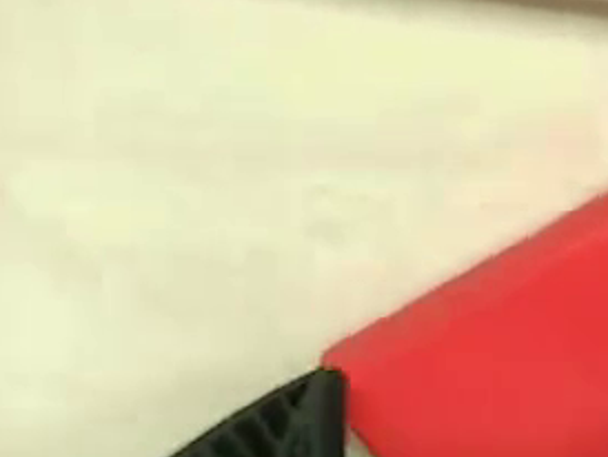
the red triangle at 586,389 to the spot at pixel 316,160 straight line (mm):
43
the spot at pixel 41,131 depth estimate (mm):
119
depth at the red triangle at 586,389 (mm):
118
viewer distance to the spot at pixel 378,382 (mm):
119
